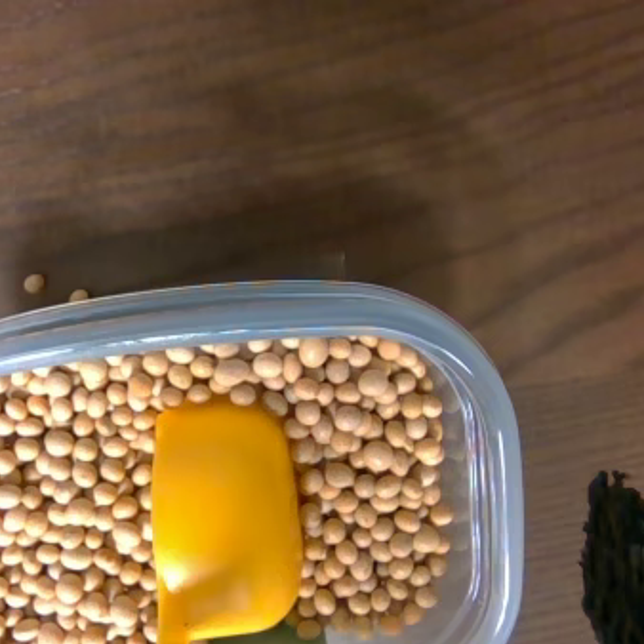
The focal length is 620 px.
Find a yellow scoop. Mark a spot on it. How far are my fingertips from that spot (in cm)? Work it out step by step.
Where the fingertips would meet: pixel (252, 566), depth ≈ 9.5 cm
Yellow scoop: pixel (227, 530), depth ≈ 15.1 cm
Ahead = object depth − fingertip depth = 15.1 − 9.5 = 5.6 cm
Right of the fingertips ≈ -0.6 cm
Down from the fingertips ≈ 1.2 cm
Distance = √(ahead² + right² + down²) = √(5.6² + (-0.6)² + 1.2²) = 5.8 cm
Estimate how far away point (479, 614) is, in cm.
16.0
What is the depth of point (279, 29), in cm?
18.8
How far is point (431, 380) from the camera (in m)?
0.16
